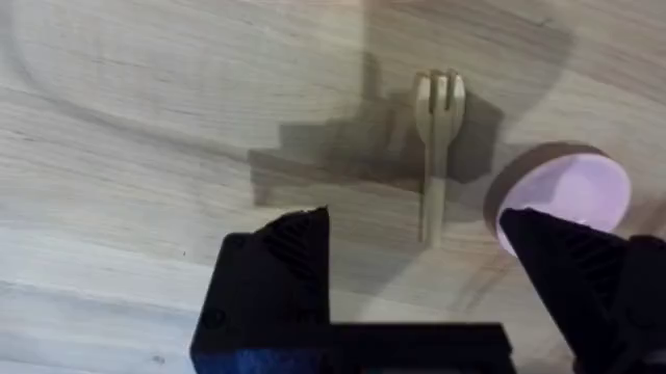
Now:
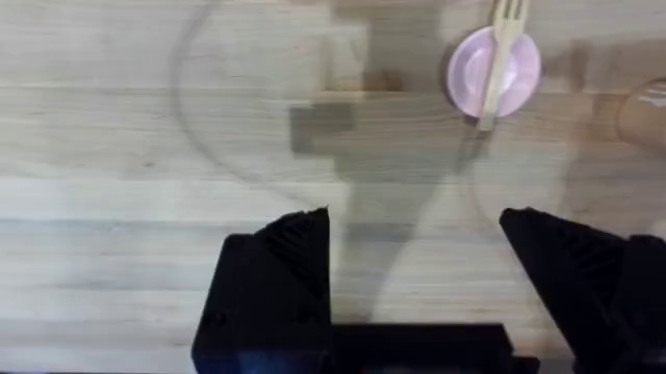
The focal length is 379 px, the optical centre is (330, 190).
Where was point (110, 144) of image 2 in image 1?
out of view
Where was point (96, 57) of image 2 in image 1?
out of view
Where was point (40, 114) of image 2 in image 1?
out of view
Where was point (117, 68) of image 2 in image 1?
out of view
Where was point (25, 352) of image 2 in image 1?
out of view
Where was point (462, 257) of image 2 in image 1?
hidden
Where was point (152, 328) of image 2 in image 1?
out of view
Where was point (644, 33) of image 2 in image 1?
out of view
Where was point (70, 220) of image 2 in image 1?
out of view
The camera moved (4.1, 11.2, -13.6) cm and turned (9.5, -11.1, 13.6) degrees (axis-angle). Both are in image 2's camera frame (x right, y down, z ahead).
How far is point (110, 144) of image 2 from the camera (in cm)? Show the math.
In image 1: out of view, so can't triangulate
Estimated depth ≈ 37.1 cm
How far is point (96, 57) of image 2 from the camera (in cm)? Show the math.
In image 1: out of view, so can't triangulate
Estimated depth ≈ 33.9 cm
